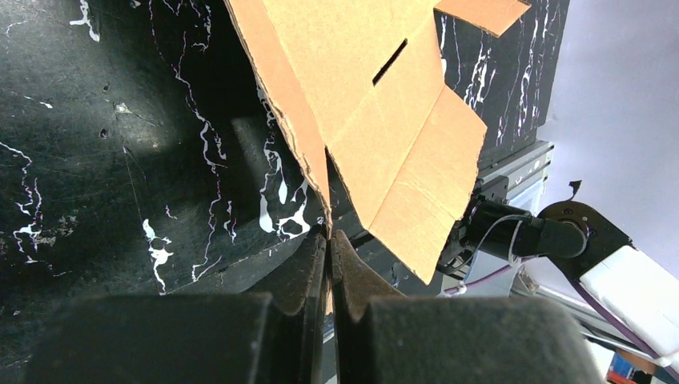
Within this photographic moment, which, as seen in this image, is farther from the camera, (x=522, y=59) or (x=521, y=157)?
(x=521, y=157)

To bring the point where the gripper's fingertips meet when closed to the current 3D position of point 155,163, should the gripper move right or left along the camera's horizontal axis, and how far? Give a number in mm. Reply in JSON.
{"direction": "left", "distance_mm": 82}

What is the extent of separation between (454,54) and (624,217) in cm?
45.8

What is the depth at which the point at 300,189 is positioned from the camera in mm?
230

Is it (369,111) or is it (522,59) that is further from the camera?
(522,59)

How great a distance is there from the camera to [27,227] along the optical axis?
136mm

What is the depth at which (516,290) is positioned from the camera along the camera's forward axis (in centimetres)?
66.5

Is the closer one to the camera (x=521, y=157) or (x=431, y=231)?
(x=431, y=231)

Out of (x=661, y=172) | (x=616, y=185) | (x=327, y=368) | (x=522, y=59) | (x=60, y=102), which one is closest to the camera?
(x=60, y=102)

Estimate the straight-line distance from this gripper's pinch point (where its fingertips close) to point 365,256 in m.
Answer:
0.166

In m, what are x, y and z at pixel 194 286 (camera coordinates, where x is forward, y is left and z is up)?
(0.195, 0.078, -0.052)

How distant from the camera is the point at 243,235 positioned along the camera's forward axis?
0.208 metres

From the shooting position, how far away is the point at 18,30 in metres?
0.120

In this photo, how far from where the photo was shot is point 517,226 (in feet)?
1.191

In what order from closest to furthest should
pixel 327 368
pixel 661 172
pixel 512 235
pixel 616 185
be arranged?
pixel 327 368, pixel 512 235, pixel 661 172, pixel 616 185

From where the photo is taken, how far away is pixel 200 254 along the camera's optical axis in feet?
0.628

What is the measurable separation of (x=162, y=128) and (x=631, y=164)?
0.647m

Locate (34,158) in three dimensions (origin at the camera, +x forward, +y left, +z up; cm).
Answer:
(13.1, 11.5, 1.4)

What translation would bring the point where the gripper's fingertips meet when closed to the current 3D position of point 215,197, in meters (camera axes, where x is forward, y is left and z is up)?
(0.039, 0.062, 0.017)

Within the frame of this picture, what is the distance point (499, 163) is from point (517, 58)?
0.138m

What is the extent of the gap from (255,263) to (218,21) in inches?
5.50

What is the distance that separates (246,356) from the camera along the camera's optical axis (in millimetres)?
32

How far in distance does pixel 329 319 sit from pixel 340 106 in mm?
178

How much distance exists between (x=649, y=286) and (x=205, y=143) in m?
0.373

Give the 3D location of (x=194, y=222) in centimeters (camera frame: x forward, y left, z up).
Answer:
(18.4, 7.4, -1.4)

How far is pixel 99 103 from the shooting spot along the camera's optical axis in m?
0.141

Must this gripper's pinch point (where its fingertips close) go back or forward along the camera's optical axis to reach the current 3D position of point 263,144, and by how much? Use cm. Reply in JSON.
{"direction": "forward", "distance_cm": 5.2}
